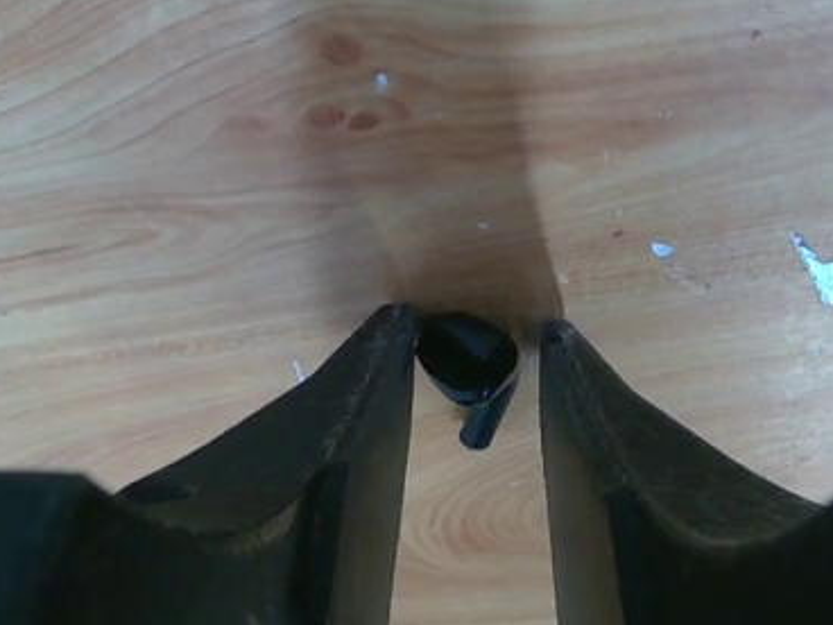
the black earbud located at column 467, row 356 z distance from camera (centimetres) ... 15
